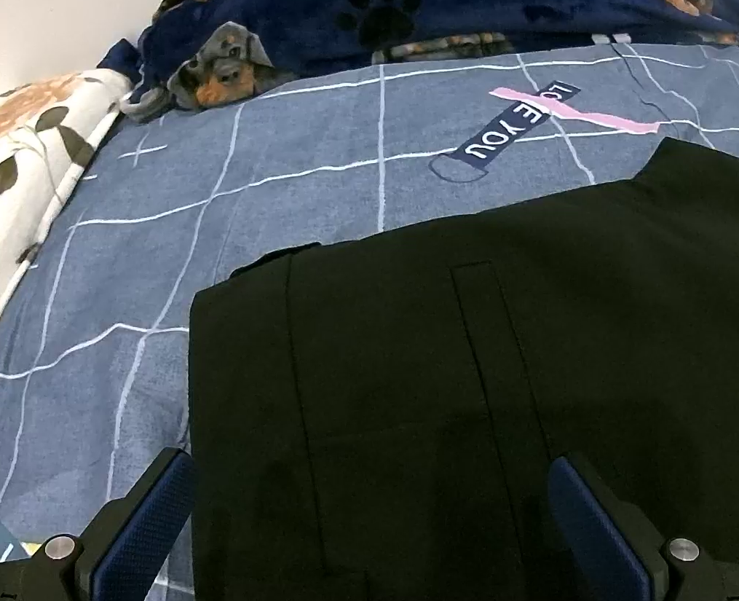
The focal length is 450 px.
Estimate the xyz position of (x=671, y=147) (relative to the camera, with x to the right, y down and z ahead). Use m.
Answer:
(0.180, -0.094, 0.211)

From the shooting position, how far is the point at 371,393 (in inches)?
5.92

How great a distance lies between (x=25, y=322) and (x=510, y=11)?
47.8 cm

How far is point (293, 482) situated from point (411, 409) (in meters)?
0.047

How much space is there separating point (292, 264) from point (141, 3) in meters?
0.541

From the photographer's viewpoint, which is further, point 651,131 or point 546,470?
point 651,131

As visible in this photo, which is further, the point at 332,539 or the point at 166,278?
the point at 166,278

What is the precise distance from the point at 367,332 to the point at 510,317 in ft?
0.174

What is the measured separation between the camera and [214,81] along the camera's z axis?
1.266ft

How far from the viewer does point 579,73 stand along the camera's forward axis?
318 mm

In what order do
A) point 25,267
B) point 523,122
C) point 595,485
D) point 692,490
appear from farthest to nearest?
1. point 25,267
2. point 523,122
3. point 692,490
4. point 595,485

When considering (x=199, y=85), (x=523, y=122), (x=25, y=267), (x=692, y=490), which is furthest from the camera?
(x=199, y=85)

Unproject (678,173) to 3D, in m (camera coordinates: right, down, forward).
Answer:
(0.172, -0.074, 0.200)

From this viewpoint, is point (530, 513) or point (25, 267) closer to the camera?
point (530, 513)

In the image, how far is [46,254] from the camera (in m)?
0.314

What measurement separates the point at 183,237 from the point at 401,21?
26.7 cm

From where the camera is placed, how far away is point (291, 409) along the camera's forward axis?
151 millimetres

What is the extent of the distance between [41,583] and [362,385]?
0.117 meters

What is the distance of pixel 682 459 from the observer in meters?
0.119

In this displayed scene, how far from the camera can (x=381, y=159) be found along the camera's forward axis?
0.926 ft

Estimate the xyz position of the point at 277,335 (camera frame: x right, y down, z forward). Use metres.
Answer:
(-0.035, 0.013, 0.167)

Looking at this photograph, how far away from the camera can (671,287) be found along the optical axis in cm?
15.7

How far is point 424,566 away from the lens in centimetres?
11.7
